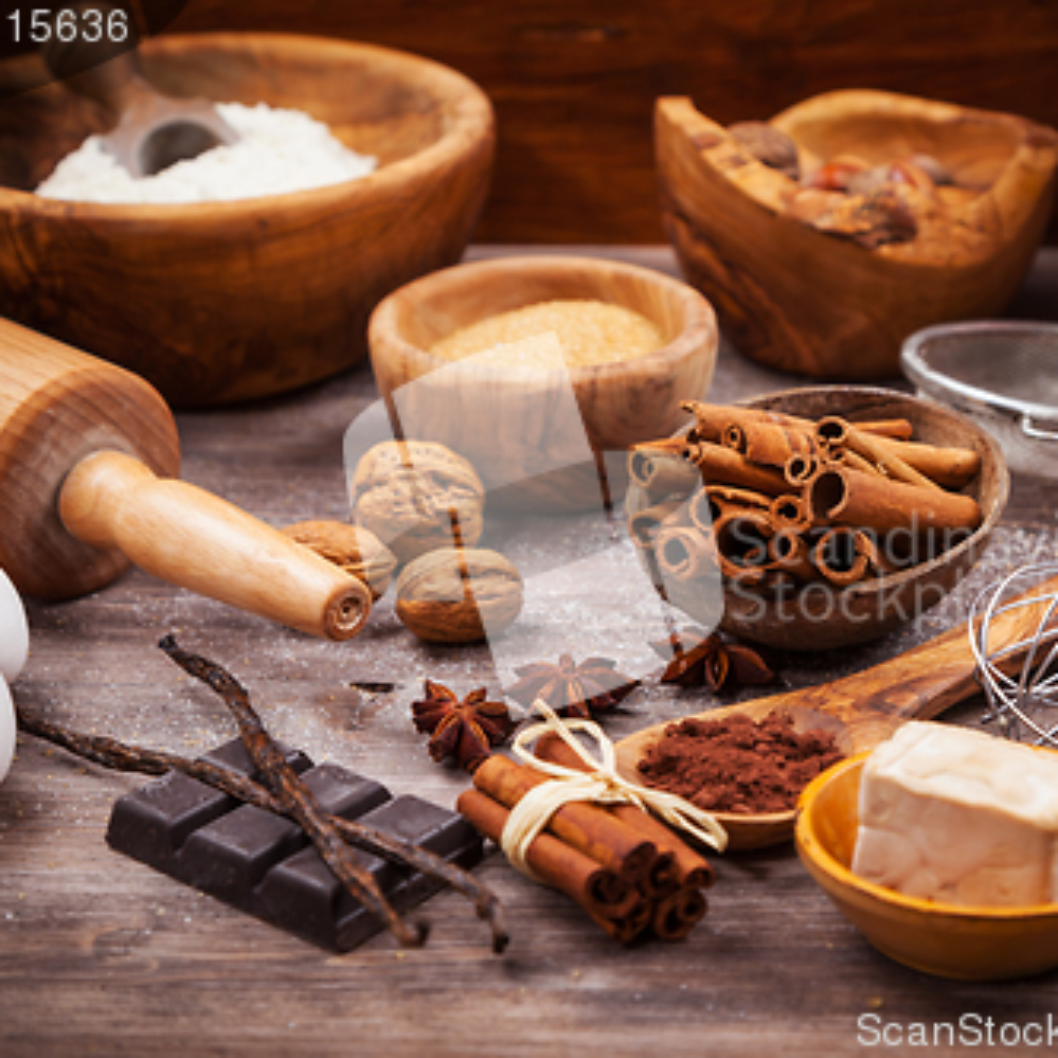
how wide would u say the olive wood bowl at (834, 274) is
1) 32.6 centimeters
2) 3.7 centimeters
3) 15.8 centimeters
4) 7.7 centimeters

3)

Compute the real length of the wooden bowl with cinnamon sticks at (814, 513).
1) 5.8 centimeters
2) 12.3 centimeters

2)

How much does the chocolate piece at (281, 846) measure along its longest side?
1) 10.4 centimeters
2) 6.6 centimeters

1)

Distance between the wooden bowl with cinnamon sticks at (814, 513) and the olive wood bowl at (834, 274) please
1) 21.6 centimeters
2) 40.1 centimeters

1)

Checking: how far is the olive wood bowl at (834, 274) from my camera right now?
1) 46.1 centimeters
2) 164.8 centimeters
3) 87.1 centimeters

3)

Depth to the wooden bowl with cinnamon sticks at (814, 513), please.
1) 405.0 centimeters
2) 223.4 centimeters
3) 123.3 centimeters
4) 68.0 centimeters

4)

